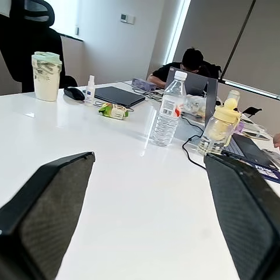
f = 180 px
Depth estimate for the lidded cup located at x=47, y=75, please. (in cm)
Maybe 66.0 centimeters.
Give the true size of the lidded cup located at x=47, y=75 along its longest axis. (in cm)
My estimate is 17.4 centimeters.
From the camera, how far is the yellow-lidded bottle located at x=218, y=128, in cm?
About 61.4 centimeters.
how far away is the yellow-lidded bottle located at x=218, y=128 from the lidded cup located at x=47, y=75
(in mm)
Close to 657 millimeters.
